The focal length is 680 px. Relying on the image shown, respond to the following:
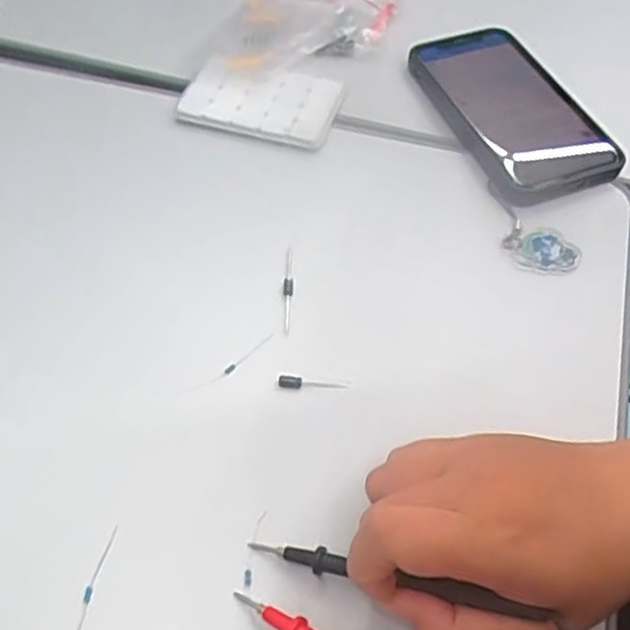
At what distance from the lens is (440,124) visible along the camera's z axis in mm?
429

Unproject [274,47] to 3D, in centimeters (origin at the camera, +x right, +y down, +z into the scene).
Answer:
(-2.7, -17.9, 45.4)

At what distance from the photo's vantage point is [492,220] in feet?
1.27

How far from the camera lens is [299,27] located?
467 mm

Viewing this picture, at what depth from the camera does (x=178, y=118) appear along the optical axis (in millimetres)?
429

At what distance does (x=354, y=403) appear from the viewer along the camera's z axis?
1.086ft

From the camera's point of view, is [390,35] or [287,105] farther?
[390,35]

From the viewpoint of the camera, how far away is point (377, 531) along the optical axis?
23.4cm

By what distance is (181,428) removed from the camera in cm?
32.0

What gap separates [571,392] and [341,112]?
0.22m

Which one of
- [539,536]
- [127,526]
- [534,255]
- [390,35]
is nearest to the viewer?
[539,536]

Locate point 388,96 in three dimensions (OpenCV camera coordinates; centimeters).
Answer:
(4.8, -14.4, 44.6)

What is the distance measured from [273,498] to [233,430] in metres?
0.04

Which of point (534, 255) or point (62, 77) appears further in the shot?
point (62, 77)

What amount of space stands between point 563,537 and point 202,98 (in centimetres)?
33.0

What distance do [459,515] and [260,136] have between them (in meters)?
0.27

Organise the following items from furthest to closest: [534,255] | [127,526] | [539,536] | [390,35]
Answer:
[390,35] → [534,255] → [127,526] → [539,536]

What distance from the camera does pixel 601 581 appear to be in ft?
0.80

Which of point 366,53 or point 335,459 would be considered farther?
point 366,53

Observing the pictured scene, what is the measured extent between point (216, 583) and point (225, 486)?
1.61 inches

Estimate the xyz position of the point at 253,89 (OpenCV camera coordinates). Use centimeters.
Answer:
(-3.9, -14.4, 43.5)

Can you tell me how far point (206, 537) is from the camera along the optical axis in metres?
0.29

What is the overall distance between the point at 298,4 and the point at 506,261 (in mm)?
246
